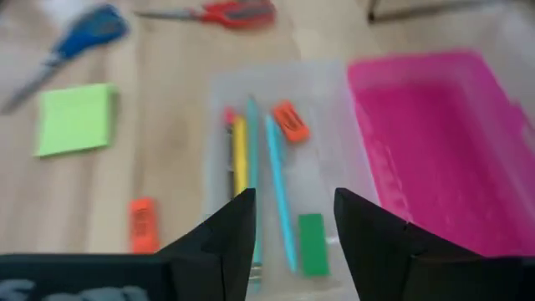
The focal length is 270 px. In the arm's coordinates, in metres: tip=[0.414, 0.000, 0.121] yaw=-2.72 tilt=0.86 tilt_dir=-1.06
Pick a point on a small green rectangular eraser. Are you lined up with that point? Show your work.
Small green rectangular eraser: pixel (314, 262)
Where the gripper would land if lowered straight down: (296, 247)
Gap right in the picture ≈ 0.013 m
Gap up in the picture ≈ -0.012 m
Picture right, in the arm's axes = (cos(yaw), sin(yaw)) = (cos(-2.72), sin(-2.72)) = (-0.912, -0.409)
Picture up, in the arm's axes = (-sin(yaw), cos(yaw)) = (0.409, -0.912)
Move = gap right * picture right + gap up * picture up = 0.013 * (-0.912, -0.409) + (-0.012) * (0.409, -0.912) = (-0.017, 0.006) m
New position = tip + move = (0.414, 0.000) + (-0.017, 0.006) = (0.397, 0.006) m
Distance to move = sqrt((-0.017)^2 + 0.006^2) = 0.018 m
Lined up (within 0.02 m)? 0.018 < 0.02, so yes
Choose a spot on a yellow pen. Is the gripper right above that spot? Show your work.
Yellow pen: pixel (240, 124)
Where the gripper would land if lowered straight down: (296, 247)
Gap right in the picture ≈ -0.051 m
Gap up in the picture ≈ 0.116 m
Picture right, in the arm's axes = (cos(yaw), sin(yaw)) = (cos(-2.72), sin(-2.72)) = (-0.912, -0.409)
Picture up, in the arm's axes = (-sin(yaw), cos(yaw)) = (0.409, -0.912)
Move = gap right * picture right + gap up * picture up = -0.051 * (-0.912, -0.409) + 0.116 * (0.409, -0.912) = (0.094, -0.085) m
New position = tip + move = (0.414, 0.000) + (0.094, -0.085) = (0.508, -0.085) m
Distance to move = sqrt(0.094^2 + (-0.085)^2) = 0.127 m
Lined up (within 0.02 m)? 0.127 >= 0.02, so no
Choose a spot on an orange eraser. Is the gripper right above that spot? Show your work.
Orange eraser: pixel (294, 128)
Where the gripper would land if lowered straight down: (296, 247)
Gap right in the picture ≈ 0.003 m
Gap up in the picture ≈ 0.110 m
Picture right, in the arm's axes = (cos(yaw), sin(yaw)) = (cos(-2.72), sin(-2.72)) = (-0.912, -0.409)
Picture up, in the arm's axes = (-sin(yaw), cos(yaw)) = (0.409, -0.912)
Move = gap right * picture right + gap up * picture up = 0.003 * (-0.912, -0.409) + 0.110 * (0.409, -0.912) = (0.042, -0.102) m
New position = tip + move = (0.414, 0.000) + (0.042, -0.102) = (0.456, -0.102) m
Distance to move = sqrt(0.042^2 + (-0.102)^2) = 0.110 m
Lined up (within 0.02 m)? 0.110 >= 0.02, so no
